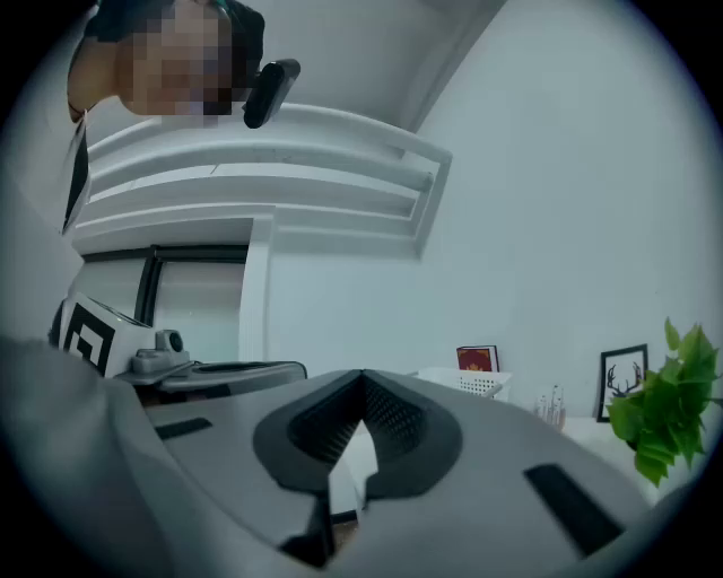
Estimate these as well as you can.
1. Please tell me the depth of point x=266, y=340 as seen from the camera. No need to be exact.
646 millimetres
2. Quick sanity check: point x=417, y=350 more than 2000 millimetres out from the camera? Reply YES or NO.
NO
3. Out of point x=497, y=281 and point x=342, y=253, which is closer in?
point x=497, y=281
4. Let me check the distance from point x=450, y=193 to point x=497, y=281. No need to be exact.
496 millimetres
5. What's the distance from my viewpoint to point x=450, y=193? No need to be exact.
740 millimetres
